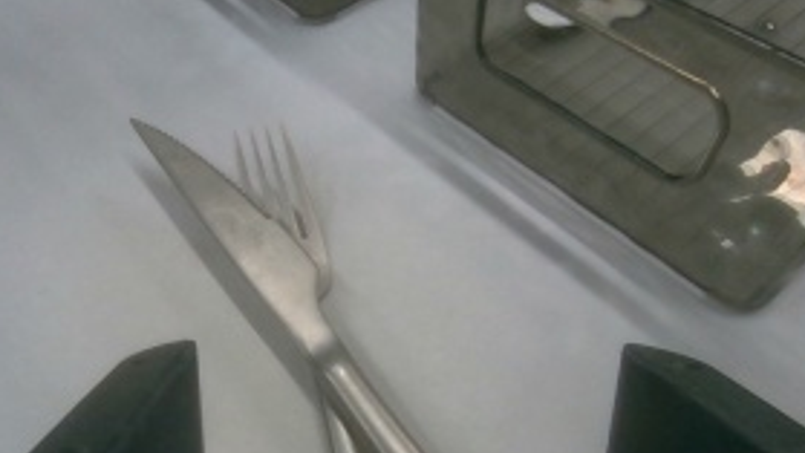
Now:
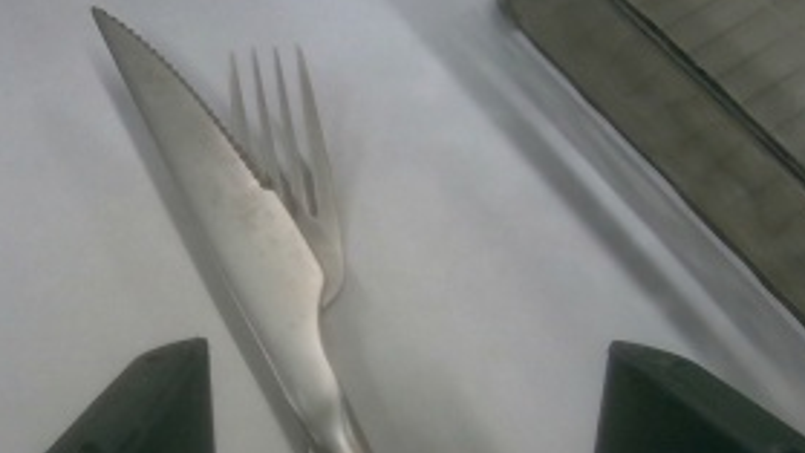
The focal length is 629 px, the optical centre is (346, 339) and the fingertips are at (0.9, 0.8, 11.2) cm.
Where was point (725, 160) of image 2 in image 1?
[599, 167]
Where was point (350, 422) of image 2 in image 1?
[351, 363]
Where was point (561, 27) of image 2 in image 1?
[466, 99]
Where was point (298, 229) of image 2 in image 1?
[295, 242]
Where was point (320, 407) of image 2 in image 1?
[325, 352]
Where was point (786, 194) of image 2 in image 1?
[640, 181]
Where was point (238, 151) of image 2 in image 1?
[245, 197]
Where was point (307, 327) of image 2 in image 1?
[310, 305]
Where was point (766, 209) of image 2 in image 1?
[628, 193]
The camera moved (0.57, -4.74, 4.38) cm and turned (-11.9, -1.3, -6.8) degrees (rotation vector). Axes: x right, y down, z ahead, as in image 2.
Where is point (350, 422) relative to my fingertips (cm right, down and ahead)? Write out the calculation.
In image 1: (351, 363)
Lens distortion: small
Without the rotation = (351, 363) rotated by (11.9, 1.3, 6.8) degrees = (370, 233)
Parallax in y = 233 - 422 = -189 px
Pixels from centre = 233 - 339 = -106 px
Depth = (focal length × move down - pixels from centre × move ahead) / parallax = (629 × (-4.74) - (-106) × 4.38) / (-189) = (-2981.46 - (-464.28)) / (-189) = -2517.18 / (-189) = 13.3 cm
Right of the camera = (x - centre x) × depth / focal length = (350 - 346) × 13.3 / 629 = 0.1 cm
Down from the camera = (y - centre y) × depth / focal length = (422 - 339) × 13.3 / 629 = 1.8 cm
From the fingertips = (right, down, depth) - fingertips = (0.1, 1.8, 13.3) - (0.9, 0.8, 11.2) = (-0.8, 1.0, 2.1) cm
Would the fingertips close on that exact spot? no
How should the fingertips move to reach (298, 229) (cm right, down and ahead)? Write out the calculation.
In image 1: (295, 242)
Lens distortion: small
Without the rotation = (295, 242) rotated by (11.9, 1.3, 6.8) degrees = (327, 97)
Parallax in y = 97 - 229 = -132 px
Pixels from centre = 97 - 339 = -242 px
Depth = (focal length × move down - pixels from centre × move ahead) / parallax = (629 × (-4.74) - (-242) × 4.38) / (-132) = (-2981.46 - (-1059.96)) / (-132) = -1921.5 / (-132) = 14.6 cm
Right of the camera = (x - centre x) × depth / focal length = (298 - 346) × 14.6 / 629 = -1.1 cm
Down from the camera = (y - centre y) × depth / focal length = (229 - 339) × 14.6 / 629 = -2.6 cm
From the fingertips = (right, down, depth) - fingertips = (-1.1, -2.6, 14.6) - (0.9, 0.8, 11.2) = (-2.0, -3.4, 3.4) cm
Would the fingertips close on that exact spot? no
